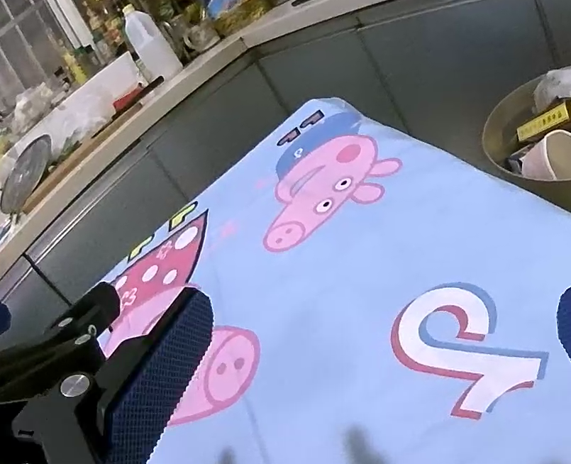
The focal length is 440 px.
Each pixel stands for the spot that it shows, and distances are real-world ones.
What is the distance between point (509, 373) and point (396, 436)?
0.259 ft

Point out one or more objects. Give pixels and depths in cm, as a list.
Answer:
- cloth (381, 277): 33.8 cm
- paper cup (565, 153): 32.2 cm

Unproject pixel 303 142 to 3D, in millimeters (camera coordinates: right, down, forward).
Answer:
(23, -120, 579)

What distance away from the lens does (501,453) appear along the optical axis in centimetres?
19.7

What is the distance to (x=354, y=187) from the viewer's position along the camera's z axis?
0.441m

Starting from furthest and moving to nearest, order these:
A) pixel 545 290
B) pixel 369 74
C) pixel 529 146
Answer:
1. pixel 369 74
2. pixel 529 146
3. pixel 545 290

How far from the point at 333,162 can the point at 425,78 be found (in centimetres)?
39.0

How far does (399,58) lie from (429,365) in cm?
67.0

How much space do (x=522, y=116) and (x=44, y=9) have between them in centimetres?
171.7

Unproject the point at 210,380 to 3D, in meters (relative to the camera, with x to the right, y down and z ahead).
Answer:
(-0.070, 0.131, 0.365)

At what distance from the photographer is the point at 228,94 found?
107.9 cm

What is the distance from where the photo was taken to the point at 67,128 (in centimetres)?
126.9

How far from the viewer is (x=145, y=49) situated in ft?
3.769

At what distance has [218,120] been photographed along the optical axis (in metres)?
1.073

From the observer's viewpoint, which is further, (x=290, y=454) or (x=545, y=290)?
(x=290, y=454)

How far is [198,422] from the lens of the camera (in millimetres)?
341

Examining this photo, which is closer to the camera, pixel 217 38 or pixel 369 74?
pixel 369 74

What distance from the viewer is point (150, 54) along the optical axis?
1151 millimetres
